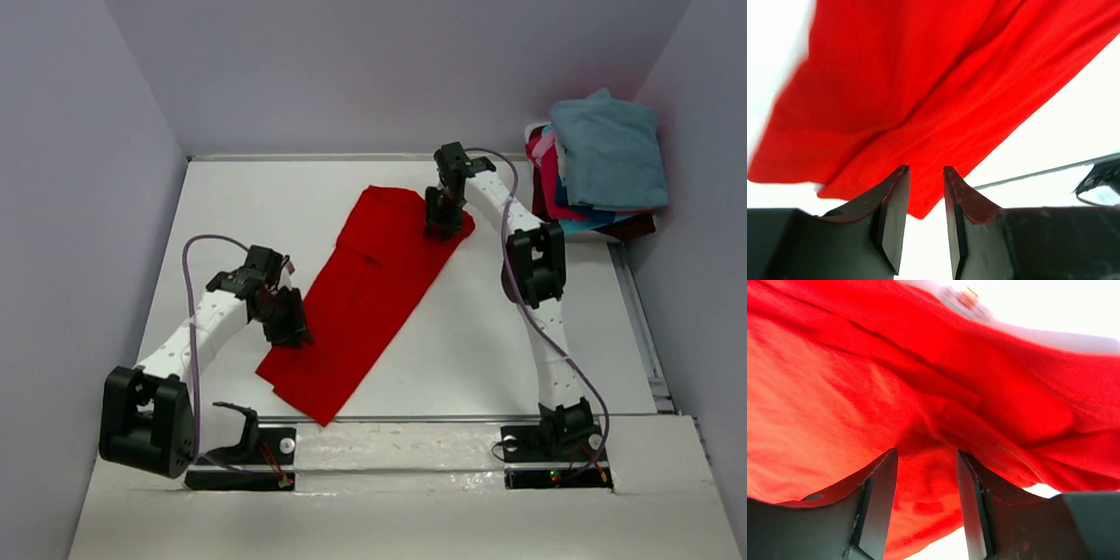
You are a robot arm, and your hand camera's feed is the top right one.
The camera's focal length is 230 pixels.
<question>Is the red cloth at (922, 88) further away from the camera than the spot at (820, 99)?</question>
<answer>yes</answer>
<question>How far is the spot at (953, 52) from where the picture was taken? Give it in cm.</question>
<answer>Maybe 17.1 centimeters.</answer>
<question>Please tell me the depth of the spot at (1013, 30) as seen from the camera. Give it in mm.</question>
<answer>Roughly 174 millimeters.</answer>
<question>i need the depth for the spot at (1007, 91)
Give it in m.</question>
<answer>I'd say 0.219 meters.</answer>
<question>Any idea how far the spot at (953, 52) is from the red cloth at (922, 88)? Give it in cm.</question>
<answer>The distance is about 3.6 centimeters.</answer>
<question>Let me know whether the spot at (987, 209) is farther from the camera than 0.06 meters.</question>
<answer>yes</answer>
